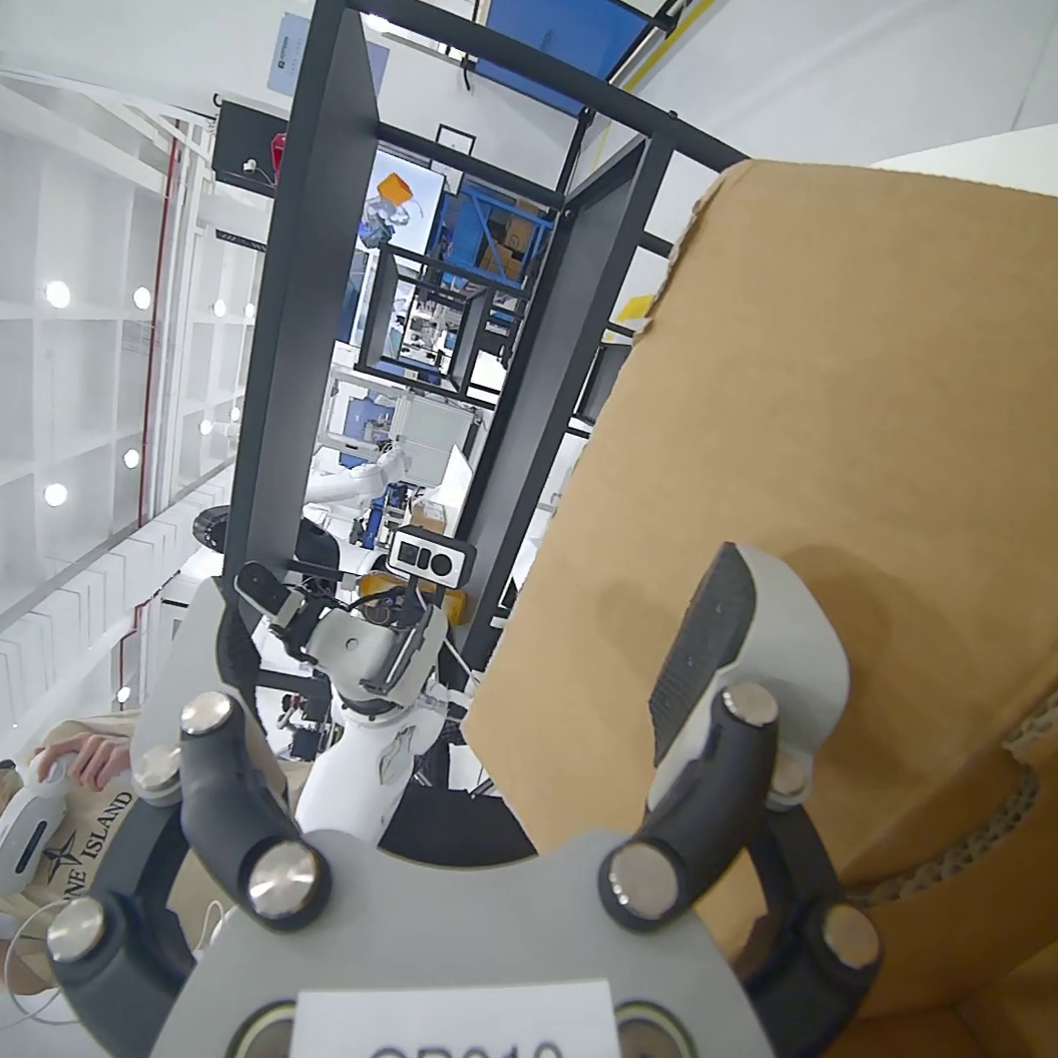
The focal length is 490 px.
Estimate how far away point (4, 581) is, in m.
3.837
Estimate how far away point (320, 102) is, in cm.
42.8
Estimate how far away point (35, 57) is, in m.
2.528
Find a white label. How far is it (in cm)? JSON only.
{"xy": [456, 1021], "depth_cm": 4.6}
